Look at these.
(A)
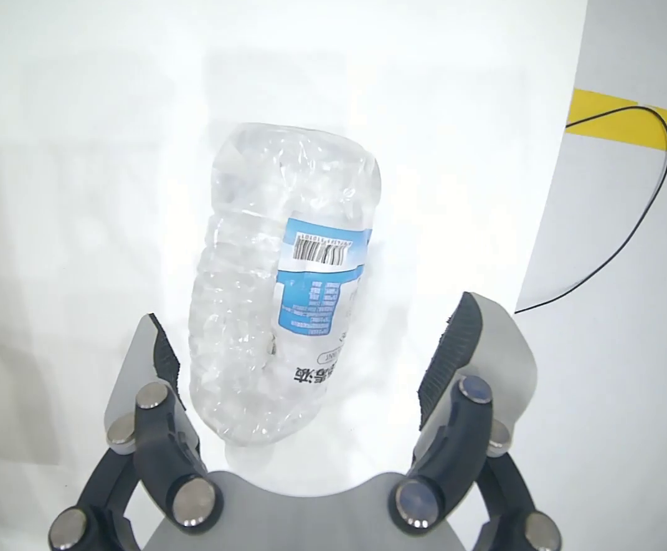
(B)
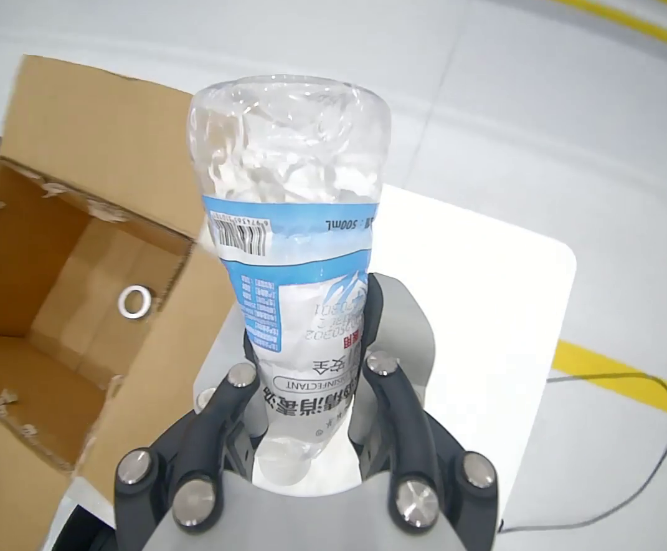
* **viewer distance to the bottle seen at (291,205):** 7.5 centimetres
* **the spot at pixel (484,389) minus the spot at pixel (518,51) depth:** -90.4 centimetres
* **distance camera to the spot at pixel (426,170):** 115.3 centimetres
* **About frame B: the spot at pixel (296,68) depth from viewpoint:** 130.4 centimetres
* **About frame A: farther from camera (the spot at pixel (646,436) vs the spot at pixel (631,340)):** the spot at pixel (646,436)
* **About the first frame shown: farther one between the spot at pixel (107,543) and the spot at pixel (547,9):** the spot at pixel (547,9)
